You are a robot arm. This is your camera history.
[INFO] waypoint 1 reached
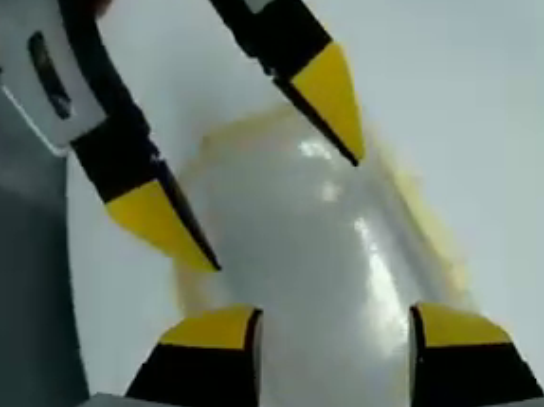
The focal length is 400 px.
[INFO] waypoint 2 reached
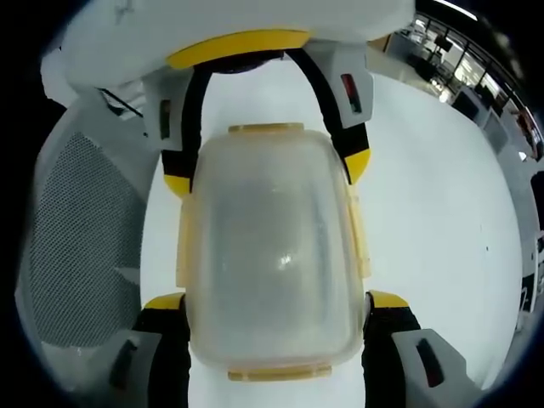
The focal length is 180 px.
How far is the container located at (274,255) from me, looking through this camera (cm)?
12.0 cm
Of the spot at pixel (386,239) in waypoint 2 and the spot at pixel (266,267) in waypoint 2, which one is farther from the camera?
the spot at pixel (386,239) in waypoint 2
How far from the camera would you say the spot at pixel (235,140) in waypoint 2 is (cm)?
14.3 cm
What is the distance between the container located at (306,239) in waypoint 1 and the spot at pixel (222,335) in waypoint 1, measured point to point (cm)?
16.3 cm
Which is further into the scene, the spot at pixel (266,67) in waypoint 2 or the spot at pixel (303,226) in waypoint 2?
the spot at pixel (266,67) in waypoint 2
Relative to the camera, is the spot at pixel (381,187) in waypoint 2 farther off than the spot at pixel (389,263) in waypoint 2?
yes
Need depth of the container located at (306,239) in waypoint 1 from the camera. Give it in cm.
25.5 cm
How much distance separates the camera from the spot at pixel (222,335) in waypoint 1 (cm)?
9.6 cm
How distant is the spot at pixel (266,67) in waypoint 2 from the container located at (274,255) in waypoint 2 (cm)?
39.2 cm
